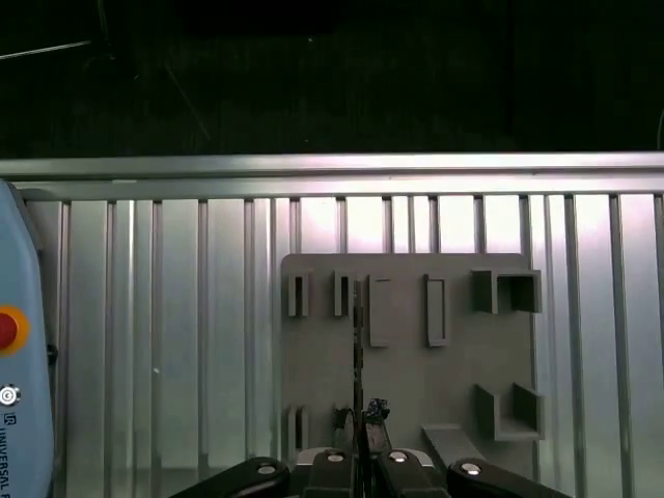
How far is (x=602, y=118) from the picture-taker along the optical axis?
1.184m

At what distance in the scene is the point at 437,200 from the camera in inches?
13.99

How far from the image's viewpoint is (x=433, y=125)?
1170mm

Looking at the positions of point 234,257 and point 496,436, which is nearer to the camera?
point 496,436

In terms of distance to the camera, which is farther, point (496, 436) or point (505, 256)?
point (505, 256)

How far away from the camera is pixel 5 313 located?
12.09 inches

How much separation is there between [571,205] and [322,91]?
0.950m

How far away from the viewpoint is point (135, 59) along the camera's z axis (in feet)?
3.866

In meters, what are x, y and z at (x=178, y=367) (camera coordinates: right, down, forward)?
(-0.129, 0.096, 0.344)

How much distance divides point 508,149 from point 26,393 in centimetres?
120.6

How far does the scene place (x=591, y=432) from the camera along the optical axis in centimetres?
34.3

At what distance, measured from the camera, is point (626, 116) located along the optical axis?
46.75 inches

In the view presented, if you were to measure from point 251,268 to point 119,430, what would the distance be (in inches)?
6.90

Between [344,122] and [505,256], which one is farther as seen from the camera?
[344,122]

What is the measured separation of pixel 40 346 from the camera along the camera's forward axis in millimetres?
313

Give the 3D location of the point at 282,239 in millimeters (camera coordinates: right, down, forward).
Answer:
(-42, -12, 351)

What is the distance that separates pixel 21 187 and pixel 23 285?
3.86 inches
